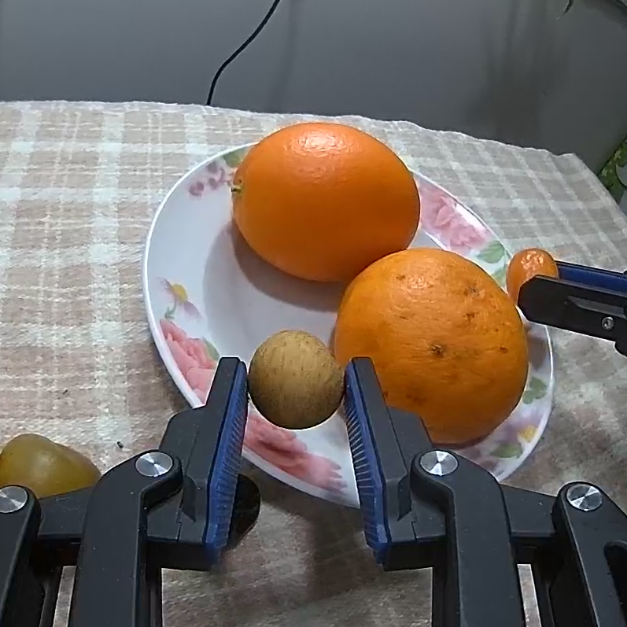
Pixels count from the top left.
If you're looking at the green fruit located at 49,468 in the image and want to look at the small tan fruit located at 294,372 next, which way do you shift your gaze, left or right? Right.
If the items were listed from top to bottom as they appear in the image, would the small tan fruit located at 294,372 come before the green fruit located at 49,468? Yes.
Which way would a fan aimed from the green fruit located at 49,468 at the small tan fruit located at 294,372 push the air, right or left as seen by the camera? Right.
